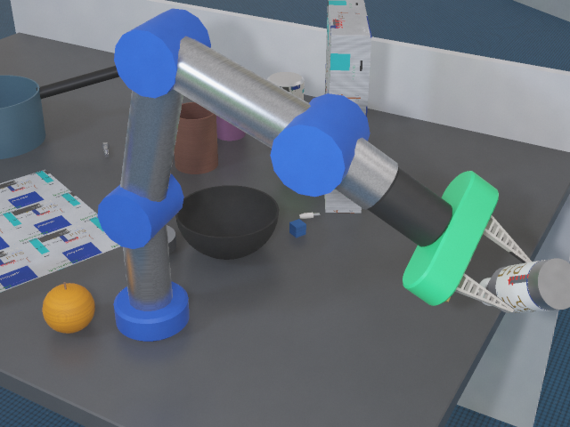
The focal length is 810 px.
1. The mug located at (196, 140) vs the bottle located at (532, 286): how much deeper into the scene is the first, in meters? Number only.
0.59
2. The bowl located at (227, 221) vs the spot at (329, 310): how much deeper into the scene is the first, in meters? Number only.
0.17
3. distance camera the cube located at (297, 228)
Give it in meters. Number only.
1.20
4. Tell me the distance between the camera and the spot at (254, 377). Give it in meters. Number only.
0.95
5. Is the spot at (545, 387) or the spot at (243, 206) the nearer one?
spot at (243, 206)
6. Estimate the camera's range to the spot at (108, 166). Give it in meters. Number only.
1.41
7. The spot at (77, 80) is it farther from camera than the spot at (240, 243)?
yes
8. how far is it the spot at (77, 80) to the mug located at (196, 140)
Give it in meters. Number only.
0.29
